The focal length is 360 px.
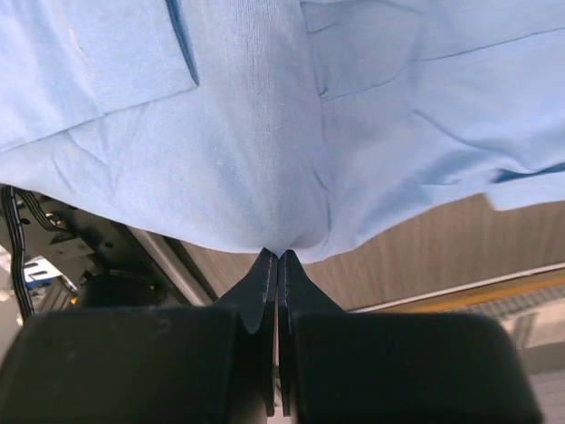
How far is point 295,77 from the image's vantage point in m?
0.18

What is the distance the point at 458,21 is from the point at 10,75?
0.23 metres

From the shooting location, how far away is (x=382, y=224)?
238 millimetres

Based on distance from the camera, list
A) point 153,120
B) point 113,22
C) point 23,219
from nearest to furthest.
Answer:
1. point 113,22
2. point 153,120
3. point 23,219

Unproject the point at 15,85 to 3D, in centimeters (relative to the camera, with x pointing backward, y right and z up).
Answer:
(-19.0, -14.4, 6.8)

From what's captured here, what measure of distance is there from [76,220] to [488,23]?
0.29 meters

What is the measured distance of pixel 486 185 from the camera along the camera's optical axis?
0.23 m

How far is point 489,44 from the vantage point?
184 mm

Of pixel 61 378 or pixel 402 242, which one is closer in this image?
pixel 61 378

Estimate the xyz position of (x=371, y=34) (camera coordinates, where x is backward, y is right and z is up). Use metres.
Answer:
(-0.182, 0.046, 0.092)

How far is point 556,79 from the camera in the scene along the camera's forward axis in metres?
0.19

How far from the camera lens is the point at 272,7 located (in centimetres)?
16.0

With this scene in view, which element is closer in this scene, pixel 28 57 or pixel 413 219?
pixel 28 57

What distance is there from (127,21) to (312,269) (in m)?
0.23

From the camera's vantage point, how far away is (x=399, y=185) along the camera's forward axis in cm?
22.8

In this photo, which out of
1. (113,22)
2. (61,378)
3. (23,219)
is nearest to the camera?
(61,378)

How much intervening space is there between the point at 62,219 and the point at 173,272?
9.4 cm

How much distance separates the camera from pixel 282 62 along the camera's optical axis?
17.2 centimetres

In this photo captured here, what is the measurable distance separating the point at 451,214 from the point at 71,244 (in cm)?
29.6

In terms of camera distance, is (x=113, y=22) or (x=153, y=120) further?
(x=153, y=120)

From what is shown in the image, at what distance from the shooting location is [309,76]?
7.24 inches

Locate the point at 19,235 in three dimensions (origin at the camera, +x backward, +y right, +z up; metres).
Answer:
(-0.264, -0.197, -0.017)

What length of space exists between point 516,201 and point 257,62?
0.679 feet
